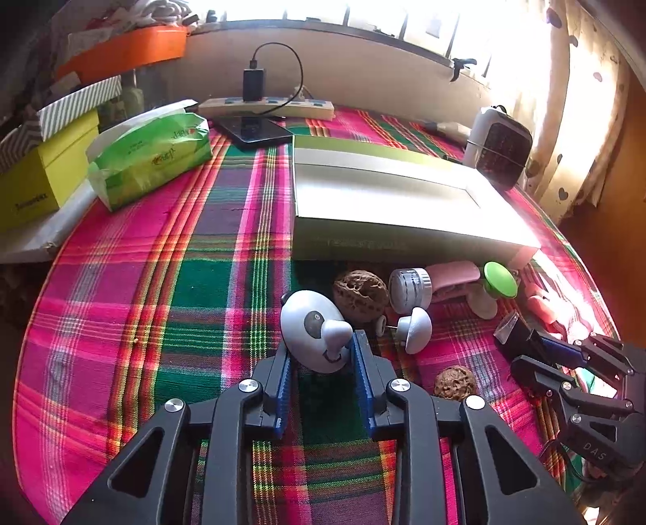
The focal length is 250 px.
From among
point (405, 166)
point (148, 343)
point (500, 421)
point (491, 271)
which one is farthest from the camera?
point (405, 166)

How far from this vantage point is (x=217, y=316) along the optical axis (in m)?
0.133

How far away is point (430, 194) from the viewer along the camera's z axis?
260 mm

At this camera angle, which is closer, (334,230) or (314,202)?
(334,230)

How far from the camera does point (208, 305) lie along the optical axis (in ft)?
0.447

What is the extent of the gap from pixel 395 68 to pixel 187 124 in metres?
0.520

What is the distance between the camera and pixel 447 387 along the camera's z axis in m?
0.104

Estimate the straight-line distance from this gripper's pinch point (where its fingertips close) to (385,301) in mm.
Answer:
40

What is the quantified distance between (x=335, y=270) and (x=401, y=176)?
181mm

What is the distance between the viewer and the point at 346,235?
0.501 feet

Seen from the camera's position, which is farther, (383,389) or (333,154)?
(333,154)

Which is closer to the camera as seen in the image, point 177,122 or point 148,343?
point 148,343

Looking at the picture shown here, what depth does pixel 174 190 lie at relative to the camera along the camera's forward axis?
0.665ft

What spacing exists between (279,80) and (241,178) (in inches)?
16.33

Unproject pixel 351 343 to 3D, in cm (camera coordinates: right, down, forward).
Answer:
(1.3, 3.1, 11.0)

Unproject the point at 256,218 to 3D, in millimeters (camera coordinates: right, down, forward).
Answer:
(-52, -45, 190)

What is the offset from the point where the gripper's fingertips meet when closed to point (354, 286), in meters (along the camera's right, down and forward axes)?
(0.017, -0.029, 0.001)

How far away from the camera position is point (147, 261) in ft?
0.483

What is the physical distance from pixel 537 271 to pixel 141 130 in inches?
18.39

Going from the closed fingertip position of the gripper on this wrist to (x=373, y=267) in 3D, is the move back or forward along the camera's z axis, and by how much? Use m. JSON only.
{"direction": "forward", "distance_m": 0.043}

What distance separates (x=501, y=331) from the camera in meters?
0.144

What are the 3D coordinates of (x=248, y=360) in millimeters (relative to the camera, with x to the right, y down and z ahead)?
(-39, 44, 121)

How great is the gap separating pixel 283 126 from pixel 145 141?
223 millimetres

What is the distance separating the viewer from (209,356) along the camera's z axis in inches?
4.63

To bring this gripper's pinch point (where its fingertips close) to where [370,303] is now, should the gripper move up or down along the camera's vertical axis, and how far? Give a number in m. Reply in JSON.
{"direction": "up", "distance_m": 0.020}

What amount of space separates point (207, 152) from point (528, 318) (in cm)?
36.7

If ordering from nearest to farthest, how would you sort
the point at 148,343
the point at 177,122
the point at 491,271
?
the point at 148,343 < the point at 491,271 < the point at 177,122
